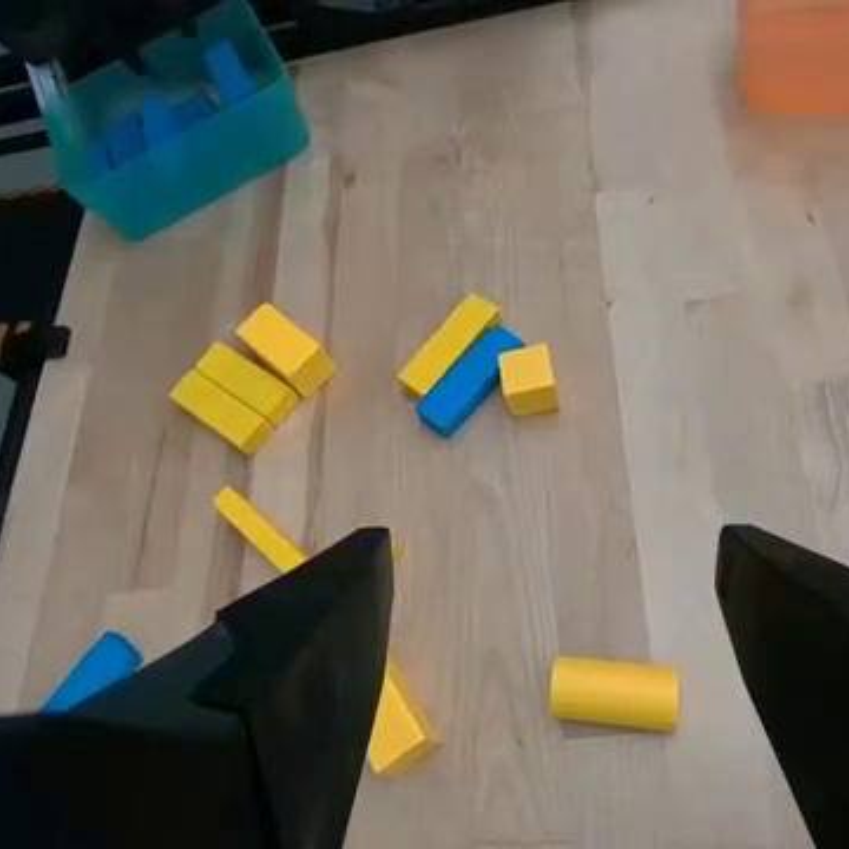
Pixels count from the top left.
* **sideways offset of the short yellow block at (208, 402) from fingertips (millimeters; count right as positive):** -194
* **the blue block at (470, 378) fingertip range (millimeters):** 362
* **range to the short yellow block at (208, 402) (millimeters):** 500
